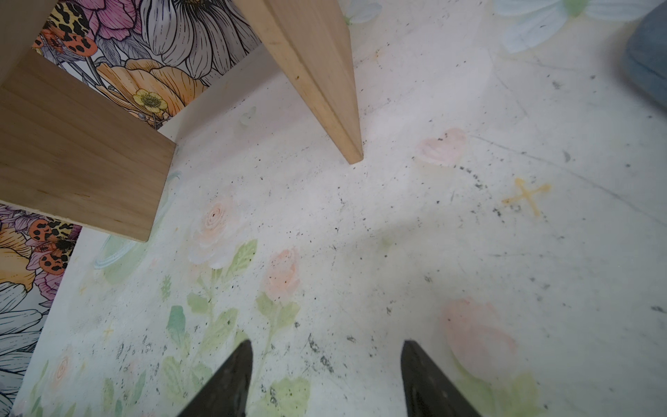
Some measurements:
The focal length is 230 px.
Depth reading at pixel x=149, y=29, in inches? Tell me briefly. The camera is separated from pixel x=149, y=29 by 16.8 inches.
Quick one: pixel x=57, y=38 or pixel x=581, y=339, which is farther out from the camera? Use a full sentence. From the camera's viewpoint, the farther of pixel x=581, y=339 and pixel x=57, y=38 is pixel x=57, y=38.
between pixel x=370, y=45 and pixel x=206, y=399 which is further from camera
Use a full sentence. As for pixel x=370, y=45 and pixel x=206, y=399, the farther away is pixel x=370, y=45.
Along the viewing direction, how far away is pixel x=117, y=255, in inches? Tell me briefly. The image puts pixel x=117, y=255 at a depth of 17.2 inches.
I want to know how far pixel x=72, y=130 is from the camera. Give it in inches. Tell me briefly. Pixel x=72, y=130 appears at a camera distance of 13.3 inches.
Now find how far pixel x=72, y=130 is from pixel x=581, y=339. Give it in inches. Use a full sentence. Pixel x=72, y=130 lies at a distance from pixel x=581, y=339 of about 22.5 inches.
